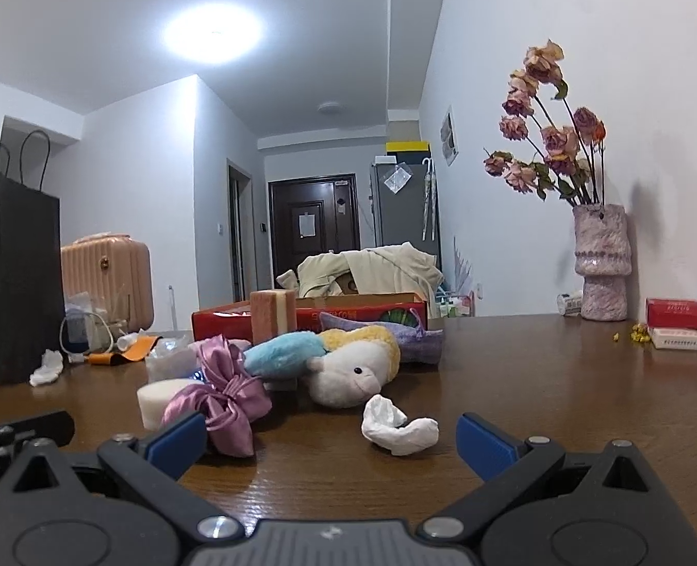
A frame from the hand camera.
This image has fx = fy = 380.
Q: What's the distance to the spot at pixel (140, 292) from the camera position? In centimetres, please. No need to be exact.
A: Somewhere near 79cm.
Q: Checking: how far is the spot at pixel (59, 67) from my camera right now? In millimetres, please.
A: Maybe 2077mm.
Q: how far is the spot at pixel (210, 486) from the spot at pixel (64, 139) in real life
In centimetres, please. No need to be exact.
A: Just about 413cm.
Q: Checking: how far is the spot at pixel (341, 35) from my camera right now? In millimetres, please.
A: About 2591mm.
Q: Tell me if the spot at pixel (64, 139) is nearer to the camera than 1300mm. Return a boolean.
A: False
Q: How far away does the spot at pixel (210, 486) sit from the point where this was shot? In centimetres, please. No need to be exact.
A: It's 19cm away.
